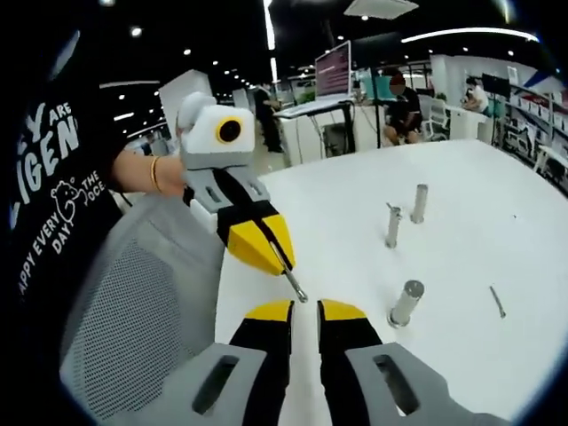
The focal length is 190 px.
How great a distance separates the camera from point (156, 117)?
354.5 cm

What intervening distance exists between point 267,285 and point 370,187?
11.44 inches

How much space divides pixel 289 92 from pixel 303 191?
4.94 meters

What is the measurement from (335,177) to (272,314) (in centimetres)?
40.3

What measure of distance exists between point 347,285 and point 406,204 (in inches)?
8.02

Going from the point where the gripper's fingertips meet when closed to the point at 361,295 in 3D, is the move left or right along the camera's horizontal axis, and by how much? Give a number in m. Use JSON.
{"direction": "right", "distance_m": 0.073}

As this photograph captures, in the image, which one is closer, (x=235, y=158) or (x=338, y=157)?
(x=235, y=158)

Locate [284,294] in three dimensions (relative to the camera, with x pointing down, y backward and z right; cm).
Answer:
(9.7, -22.1, -1.4)

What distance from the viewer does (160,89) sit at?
2889 millimetres

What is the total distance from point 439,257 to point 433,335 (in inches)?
4.52

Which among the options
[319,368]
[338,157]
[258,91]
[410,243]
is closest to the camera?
[319,368]

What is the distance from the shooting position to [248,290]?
0.769 feet

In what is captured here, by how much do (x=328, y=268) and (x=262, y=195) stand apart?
0.439 ft

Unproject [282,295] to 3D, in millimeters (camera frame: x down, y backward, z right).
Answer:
(99, -220, -16)

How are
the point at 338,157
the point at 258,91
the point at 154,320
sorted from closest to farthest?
the point at 154,320 < the point at 338,157 < the point at 258,91

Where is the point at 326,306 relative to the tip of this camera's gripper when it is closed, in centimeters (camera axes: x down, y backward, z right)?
(-1.1, 2.9, 1.3)

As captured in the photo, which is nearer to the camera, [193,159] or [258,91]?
[193,159]

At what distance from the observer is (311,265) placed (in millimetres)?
250

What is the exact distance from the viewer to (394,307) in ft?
0.56

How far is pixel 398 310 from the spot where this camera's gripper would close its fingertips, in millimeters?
98

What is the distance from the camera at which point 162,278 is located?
8.69 inches

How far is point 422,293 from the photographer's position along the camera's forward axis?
4.57 inches

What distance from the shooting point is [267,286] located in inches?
9.28

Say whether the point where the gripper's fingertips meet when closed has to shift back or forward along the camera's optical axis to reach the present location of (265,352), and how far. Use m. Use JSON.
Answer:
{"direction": "back", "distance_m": 0.065}

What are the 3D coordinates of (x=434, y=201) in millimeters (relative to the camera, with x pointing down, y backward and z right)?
(-29, -295, 272)

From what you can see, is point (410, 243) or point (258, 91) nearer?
point (410, 243)

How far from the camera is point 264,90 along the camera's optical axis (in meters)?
2.90
